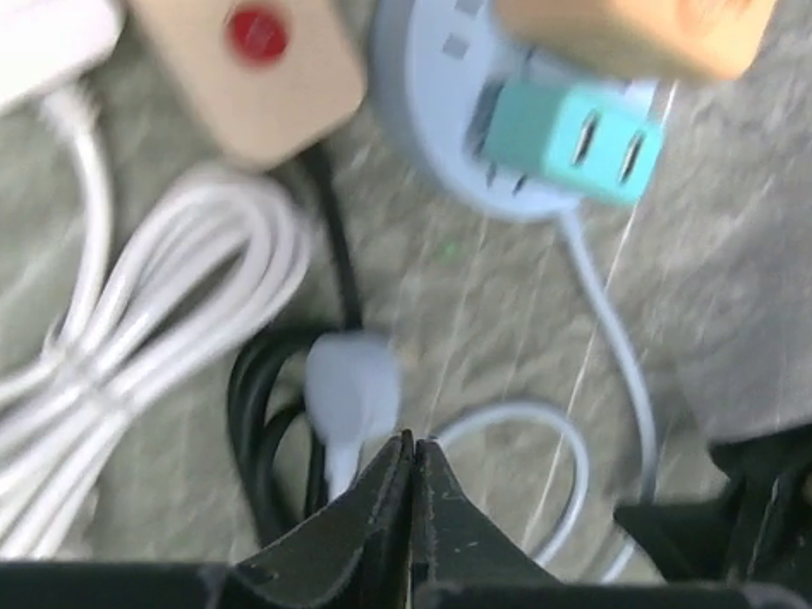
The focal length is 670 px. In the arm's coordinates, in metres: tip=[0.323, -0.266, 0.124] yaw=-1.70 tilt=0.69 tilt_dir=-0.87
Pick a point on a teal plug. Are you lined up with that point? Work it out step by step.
Teal plug: at (567, 136)
Spot straight below the gripper: (285, 325)
Offset right in the picture ≈ 0.065 m
Offset up in the picture ≈ 0.064 m
Picture right, in the arm's axes = (cos(yaw), sin(yaw)) = (cos(-1.70), sin(-1.70)) = (-0.129, -0.992)
Picture up, in the arm's axes = (-sin(yaw), cos(yaw)) = (0.992, -0.129)
Move = offset right × picture right + offset up × picture up = 0.065 × (-0.129, -0.992) + 0.064 × (0.992, -0.129) = (0.055, -0.073) m
Target = tip + move = (0.323, -0.266) + (0.055, -0.073) = (0.378, -0.339) m
Distance to move = √(0.055² + (-0.073)²) = 0.091 m
Lined up (within 0.02 m)? 0.091 ≥ 0.02, so no
